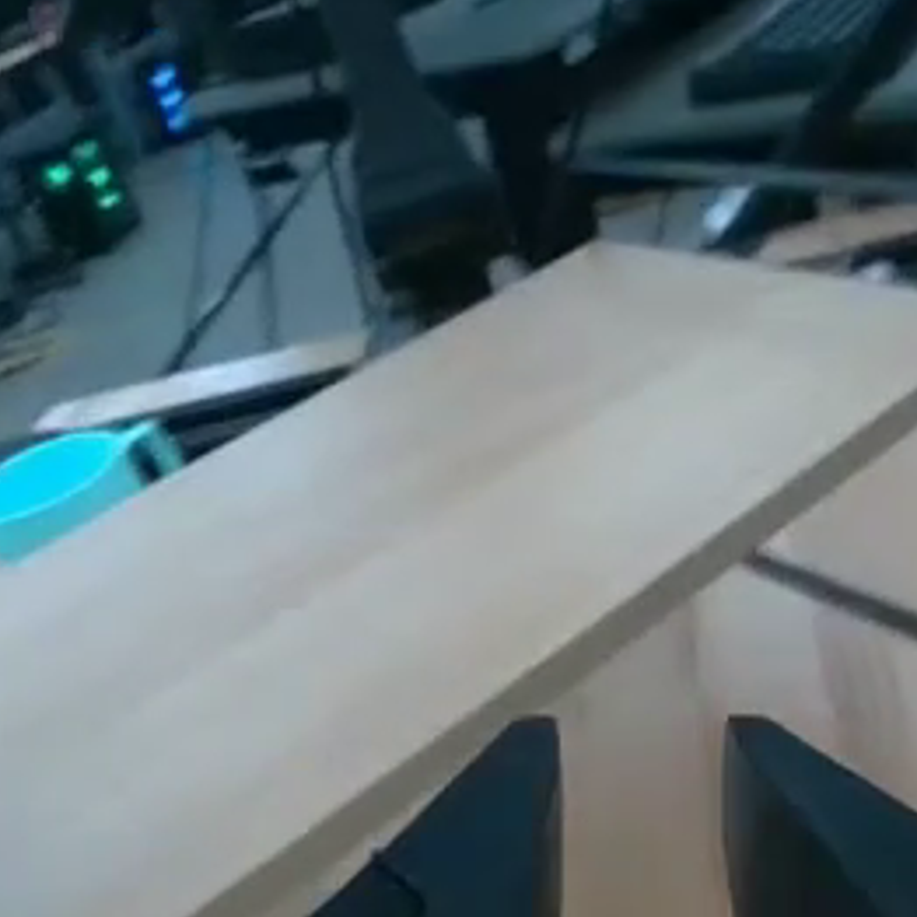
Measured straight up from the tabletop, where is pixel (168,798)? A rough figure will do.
6 inches

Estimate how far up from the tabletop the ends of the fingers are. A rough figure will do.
9 inches

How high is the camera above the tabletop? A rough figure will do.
12 inches

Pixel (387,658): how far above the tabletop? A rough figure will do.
6 inches

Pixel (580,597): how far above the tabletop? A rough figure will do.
6 inches

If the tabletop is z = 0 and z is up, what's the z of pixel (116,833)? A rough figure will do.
6 inches

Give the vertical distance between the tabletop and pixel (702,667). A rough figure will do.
0 inches

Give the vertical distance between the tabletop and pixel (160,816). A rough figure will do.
6 inches

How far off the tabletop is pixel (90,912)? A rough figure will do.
6 inches

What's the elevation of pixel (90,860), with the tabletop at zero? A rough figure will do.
6 inches

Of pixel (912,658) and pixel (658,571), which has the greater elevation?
Pixel (658,571)

